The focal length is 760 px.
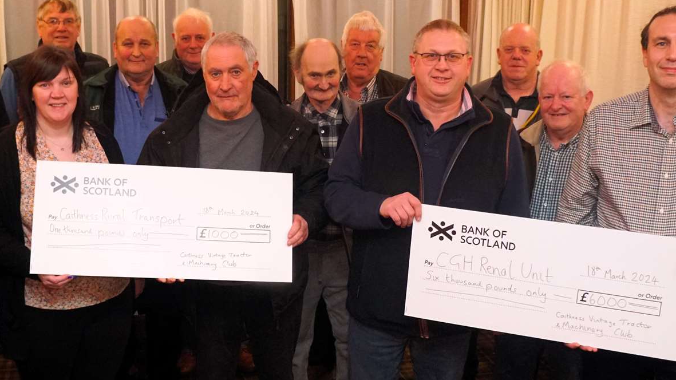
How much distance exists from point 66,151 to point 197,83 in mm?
965

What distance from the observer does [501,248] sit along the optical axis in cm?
242

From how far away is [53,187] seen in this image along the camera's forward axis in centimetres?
240

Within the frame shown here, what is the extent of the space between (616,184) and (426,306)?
70 cm

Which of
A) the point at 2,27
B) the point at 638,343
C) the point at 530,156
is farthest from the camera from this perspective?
the point at 2,27

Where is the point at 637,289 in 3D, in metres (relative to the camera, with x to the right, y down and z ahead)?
(0.89, 0.30, 2.38)

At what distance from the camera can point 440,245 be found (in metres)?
2.43

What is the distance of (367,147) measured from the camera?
8.39 feet

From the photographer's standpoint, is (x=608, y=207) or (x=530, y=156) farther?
(x=530, y=156)

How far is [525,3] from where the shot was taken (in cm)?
601

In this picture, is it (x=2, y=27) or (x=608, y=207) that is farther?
(x=2, y=27)

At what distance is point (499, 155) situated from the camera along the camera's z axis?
2.49 m

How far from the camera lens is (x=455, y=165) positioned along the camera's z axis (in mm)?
2457

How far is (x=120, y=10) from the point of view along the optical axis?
5.34 meters

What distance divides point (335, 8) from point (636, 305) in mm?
3886

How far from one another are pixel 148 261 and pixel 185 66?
1768mm

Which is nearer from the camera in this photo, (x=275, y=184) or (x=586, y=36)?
(x=275, y=184)

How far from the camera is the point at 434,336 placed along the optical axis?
2526 mm

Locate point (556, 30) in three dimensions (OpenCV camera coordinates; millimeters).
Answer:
(1621, -1190, 5840)

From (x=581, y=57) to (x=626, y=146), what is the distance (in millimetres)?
3363

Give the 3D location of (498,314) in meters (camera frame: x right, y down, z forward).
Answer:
(0.50, 0.39, 2.46)

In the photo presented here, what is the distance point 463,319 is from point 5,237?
1503mm

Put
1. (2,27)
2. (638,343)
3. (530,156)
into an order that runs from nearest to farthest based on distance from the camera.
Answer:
(638,343), (530,156), (2,27)
